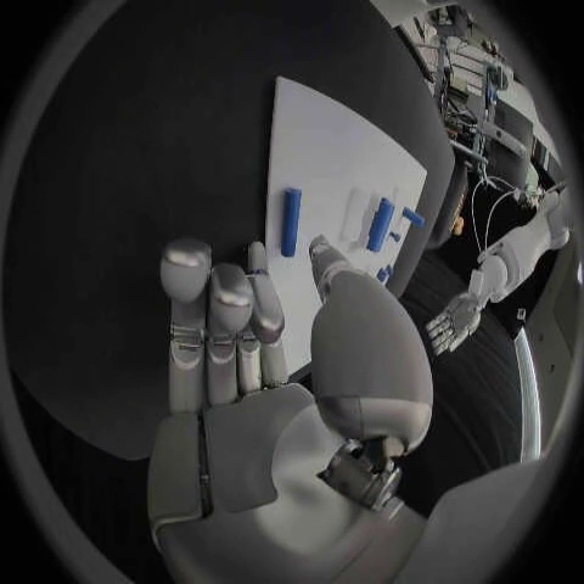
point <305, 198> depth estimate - 15.4 cm
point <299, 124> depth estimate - 11.0 cm
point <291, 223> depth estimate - 14.2 cm
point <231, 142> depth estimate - 9.8 cm
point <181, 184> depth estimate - 9.4 cm
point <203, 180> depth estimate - 10.2 cm
